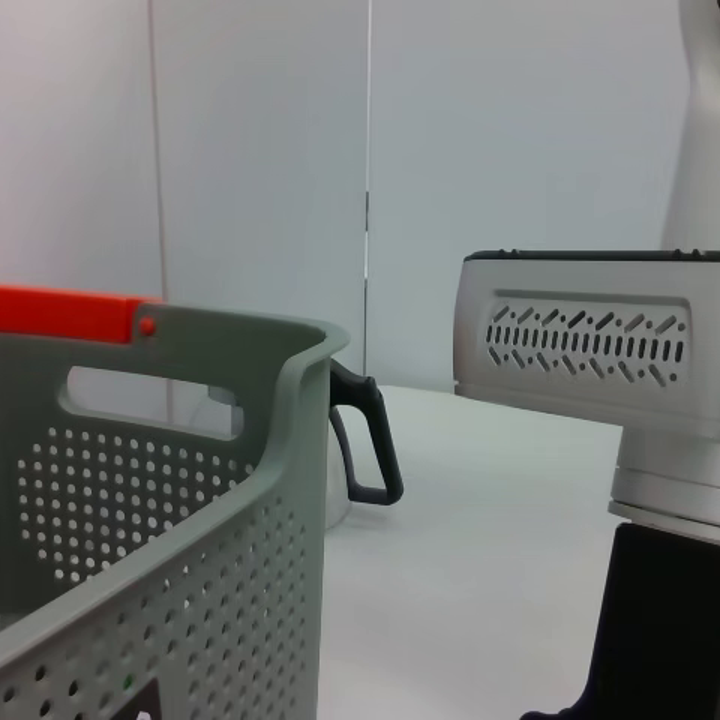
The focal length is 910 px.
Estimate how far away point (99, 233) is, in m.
0.586
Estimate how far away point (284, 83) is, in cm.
77.9
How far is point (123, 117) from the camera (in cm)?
59.3
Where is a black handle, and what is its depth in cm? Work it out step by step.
Location: (377, 441)
Opposite edges: (347, 369), (379, 505)
Size in the image = sqrt((379 - 347)^2 + (505 - 369)^2) = 140 px
Real size: about 10.2 cm
Distance = focal length * real size / size in the image = 910 * 10.2 / 140 = 66.3 cm
